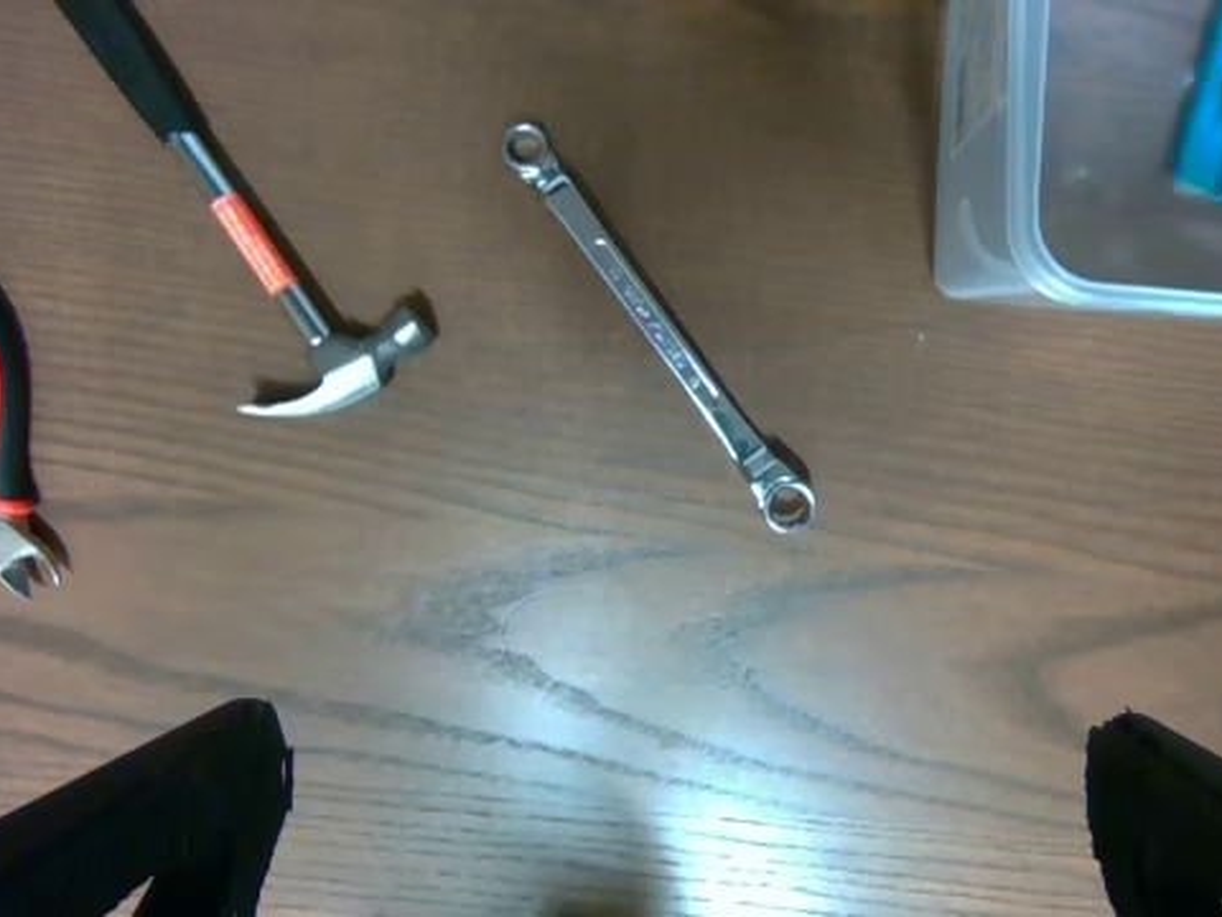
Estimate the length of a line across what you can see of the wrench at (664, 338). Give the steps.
True size ≈ 16.9 cm
Endpoints: (510, 131), (803, 525)
Size in the image = √((803 − 510)² + (525 − 131)²) = 491 px
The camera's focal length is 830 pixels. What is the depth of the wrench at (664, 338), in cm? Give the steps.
Distance = focal length × true size ÷ size in the image = 830 × 16.9 ÷ 491 = 28.6 cm
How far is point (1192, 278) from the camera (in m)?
0.292
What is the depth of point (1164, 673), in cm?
30.1
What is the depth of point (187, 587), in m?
0.287
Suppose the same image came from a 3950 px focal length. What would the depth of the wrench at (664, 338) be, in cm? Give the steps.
Distance = focal length × true size ÷ size in the image = 3950 × 16.9 ÷ 491 = 136.0 cm
